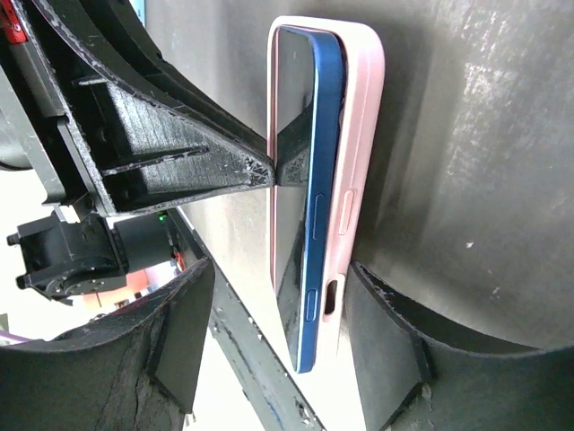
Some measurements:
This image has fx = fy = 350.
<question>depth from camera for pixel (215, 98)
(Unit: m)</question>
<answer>It's 0.241m away.</answer>
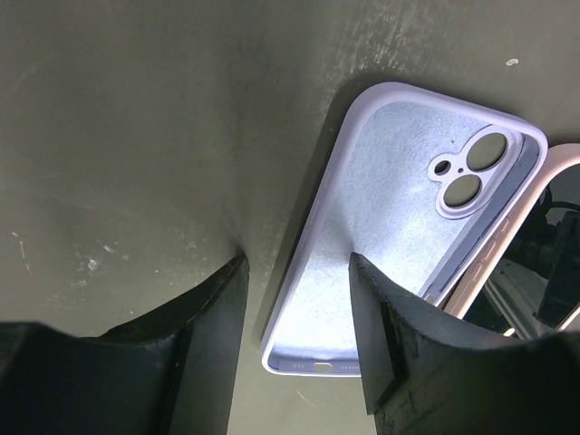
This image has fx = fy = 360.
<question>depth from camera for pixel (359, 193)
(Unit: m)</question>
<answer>It's 0.135m away.</answer>
